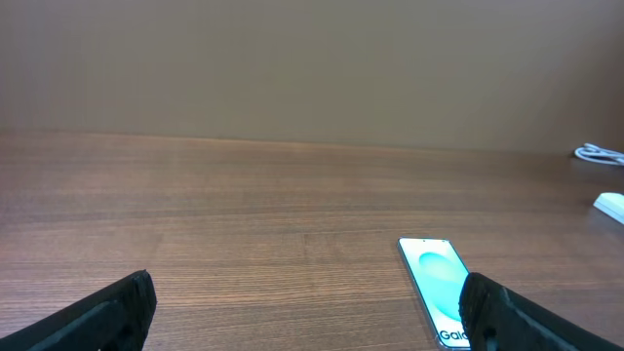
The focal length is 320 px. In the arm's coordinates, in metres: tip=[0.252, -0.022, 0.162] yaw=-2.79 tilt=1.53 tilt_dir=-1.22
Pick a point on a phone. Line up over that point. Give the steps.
Phone: pixel (434, 263)
Going straight down, the gripper lands: below the picture
Error right in the picture ~ 0.162 m
Error up in the picture ~ 0.205 m
Picture right, in the arm's axes = (cos(yaw), sin(yaw)) = (cos(-2.79), sin(-2.79)) = (-0.939, -0.344)
Picture up, in the arm's axes = (-sin(yaw), cos(yaw)) = (0.344, -0.939)
Move = error right * picture right + error up * picture up = 0.162 * (-0.939, -0.344) + 0.205 * (0.344, -0.939) = (-0.082, -0.248) m
Goal = tip + move = (0.252, -0.022) + (-0.082, -0.248) = (0.170, -0.270) m
Distance to move = sqrt((-0.082)**2 + (-0.248)**2) = 0.261 m
Lined up already (within 0.02 m)? 0.261 >= 0.02, so no
